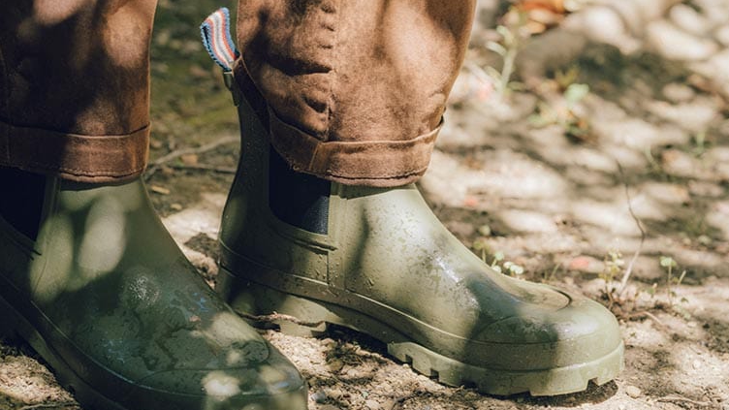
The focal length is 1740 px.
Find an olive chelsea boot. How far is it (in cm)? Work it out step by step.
Pixel: (398, 281)
Endpoints: (226, 205), (613, 375)
Span in pixels = sqrt((613 - 226)^2 + (375 - 205)^2) = 423 px
Physical span: about 29.0 cm
Depth = focal length * physical span / span in pixels = 1740 * 29.0 / 423 = 119.3 cm
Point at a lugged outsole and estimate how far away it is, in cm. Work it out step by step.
Pixel: (402, 347)
Endpoints: (216, 291), (613, 378)
Span in pixels = sqrt((613 - 216)^2 + (378 - 291)^2) = 406 px
Physical span: about 28.0 cm
Depth = focal length * physical span / span in pixels = 1740 * 28.0 / 406 = 120.0 cm
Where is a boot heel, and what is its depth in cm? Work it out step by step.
Pixel: (272, 306)
Endpoints: (215, 283), (326, 327)
Span in pixels = sqrt((326 - 215)^2 + (327 - 283)^2) = 119 px
Physical span: about 8.4 cm
Depth = focal length * physical span / span in pixels = 1740 * 8.4 / 119 = 122.8 cm
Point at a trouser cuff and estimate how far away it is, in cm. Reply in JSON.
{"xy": [47, 146], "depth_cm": 110.7}
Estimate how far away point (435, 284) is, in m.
1.179
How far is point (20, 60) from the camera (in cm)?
109.1
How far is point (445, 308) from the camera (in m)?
1.172
